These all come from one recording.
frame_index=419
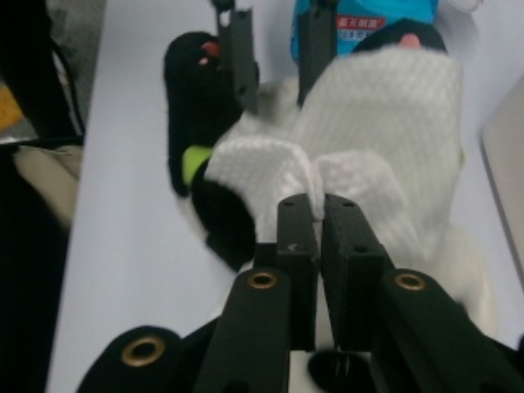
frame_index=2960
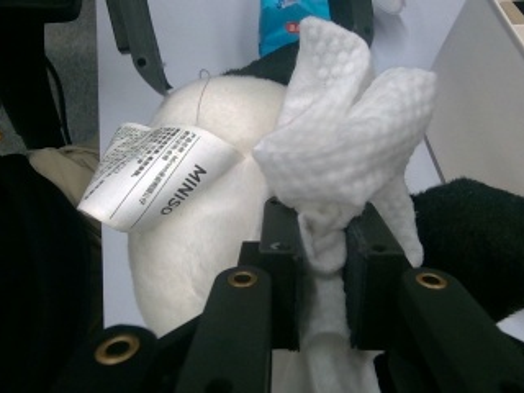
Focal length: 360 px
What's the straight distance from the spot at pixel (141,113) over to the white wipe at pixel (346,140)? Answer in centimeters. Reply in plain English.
As the crow flies, the spot at pixel (141,113) to the white wipe at pixel (346,140) is 32.7cm.
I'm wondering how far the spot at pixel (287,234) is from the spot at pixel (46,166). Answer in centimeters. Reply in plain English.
The spot at pixel (287,234) lies at a distance from the spot at pixel (46,166) of about 44.2cm.
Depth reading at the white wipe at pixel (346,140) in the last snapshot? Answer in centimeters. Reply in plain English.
The camera's distance to the white wipe at pixel (346,140) in the last snapshot comes out to 8.4cm.
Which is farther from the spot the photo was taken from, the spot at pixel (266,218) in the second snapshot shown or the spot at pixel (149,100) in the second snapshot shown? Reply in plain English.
For the spot at pixel (266,218) in the second snapshot shown versus the spot at pixel (149,100) in the second snapshot shown, the deeper object is the spot at pixel (149,100) in the second snapshot shown.
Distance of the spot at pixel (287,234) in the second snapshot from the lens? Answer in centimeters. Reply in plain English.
From the lens, the spot at pixel (287,234) in the second snapshot is about 8.2cm away.
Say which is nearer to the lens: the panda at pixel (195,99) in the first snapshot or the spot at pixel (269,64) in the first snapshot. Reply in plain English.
Of the panda at pixel (195,99) in the first snapshot and the spot at pixel (269,64) in the first snapshot, the camera is closer to the panda at pixel (195,99) in the first snapshot.
